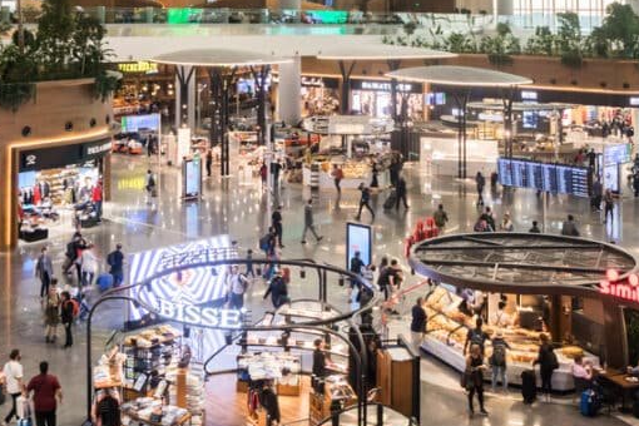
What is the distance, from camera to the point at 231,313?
11.2 m

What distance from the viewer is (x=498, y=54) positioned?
42.3 m

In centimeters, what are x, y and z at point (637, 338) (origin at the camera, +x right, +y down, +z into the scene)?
(521, 207, 1563)

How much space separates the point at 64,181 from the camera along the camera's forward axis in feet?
91.2

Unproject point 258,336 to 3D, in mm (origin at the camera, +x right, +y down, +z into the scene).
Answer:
(-1007, 2043, 15516)

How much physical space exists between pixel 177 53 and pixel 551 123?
20.8 m

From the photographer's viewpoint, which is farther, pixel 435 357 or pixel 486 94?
pixel 486 94

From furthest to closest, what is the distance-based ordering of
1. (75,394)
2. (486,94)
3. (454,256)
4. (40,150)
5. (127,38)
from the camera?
1. (486,94)
2. (127,38)
3. (40,150)
4. (454,256)
5. (75,394)

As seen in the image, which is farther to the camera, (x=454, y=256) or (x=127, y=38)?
(x=127, y=38)

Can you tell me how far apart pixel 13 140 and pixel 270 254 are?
24.7 ft

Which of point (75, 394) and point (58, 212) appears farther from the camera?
point (58, 212)

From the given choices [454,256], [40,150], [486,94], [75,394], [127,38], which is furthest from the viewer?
[486,94]

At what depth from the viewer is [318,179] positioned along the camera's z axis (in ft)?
110

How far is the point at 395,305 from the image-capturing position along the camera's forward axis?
19095mm

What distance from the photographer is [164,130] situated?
49003 mm

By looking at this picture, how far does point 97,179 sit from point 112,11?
952 cm

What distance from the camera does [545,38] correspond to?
4128 centimetres

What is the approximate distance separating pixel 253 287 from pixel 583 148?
21.2 metres

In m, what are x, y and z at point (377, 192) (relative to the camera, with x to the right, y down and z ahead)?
(2.04, -0.72, 33.33)

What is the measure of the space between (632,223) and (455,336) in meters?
13.7

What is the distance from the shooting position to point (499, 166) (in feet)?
91.5

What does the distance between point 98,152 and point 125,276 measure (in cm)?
723

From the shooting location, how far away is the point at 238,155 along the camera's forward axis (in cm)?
4116
